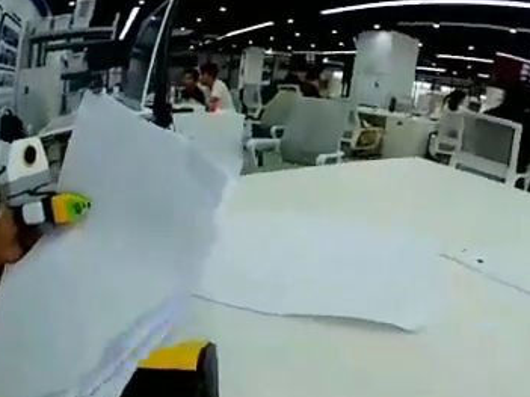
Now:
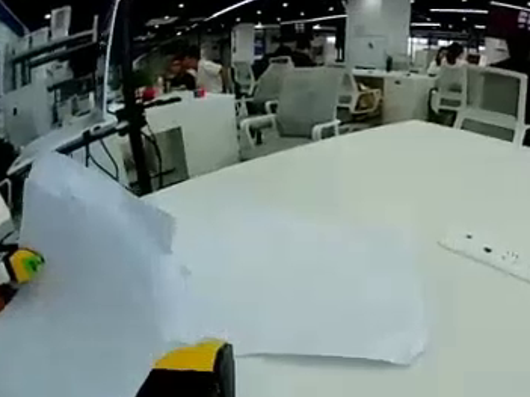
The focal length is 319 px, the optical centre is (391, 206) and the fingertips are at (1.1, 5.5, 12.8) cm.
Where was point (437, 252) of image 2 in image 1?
[439, 260]
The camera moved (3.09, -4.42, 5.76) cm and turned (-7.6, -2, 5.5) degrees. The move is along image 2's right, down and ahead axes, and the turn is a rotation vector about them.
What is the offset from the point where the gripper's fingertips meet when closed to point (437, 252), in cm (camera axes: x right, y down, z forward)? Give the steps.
Match in image 1: (439, 260)
Lens distortion: small
Without the rotation = (439, 260) rotated by (7.6, 2, -5.5) degrees = (453, 212)
Shift in y = 212 - 252 = -40 px
Pixels from centre = 212 - 206 = 6 px
Depth = (focal length * move down - pixels from centre * move ahead) / shift = (319 * (-4.42) - 6 * 5.76) / (-40) = (-1409.98 - 34.56) / (-40) = -1444.54 / (-40) = 36.1 cm
Right of the camera = (x - centre x) * depth / focal length = (437 - 391) * 36.1 / 319 = 5.2 cm
Down from the camera = (y - centre y) * depth / focal length = (252 - 206) * 36.1 / 319 = 5.2 cm
From the fingertips = (right, down, depth) - fingertips = (5.2, 5.2, 36.1) - (1.1, 5.5, 12.8) = (4.1, -0.3, 23.3) cm
Between the fingers? no
